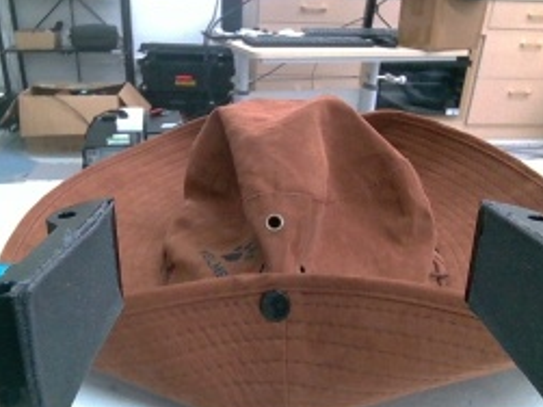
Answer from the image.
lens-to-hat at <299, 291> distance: 18.1 centimeters
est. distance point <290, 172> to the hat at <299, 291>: 6.1 centimeters
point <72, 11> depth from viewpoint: 298.7 centimeters
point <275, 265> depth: 19.8 centimeters
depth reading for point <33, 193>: 44.8 centimeters
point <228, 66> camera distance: 279.1 centimeters
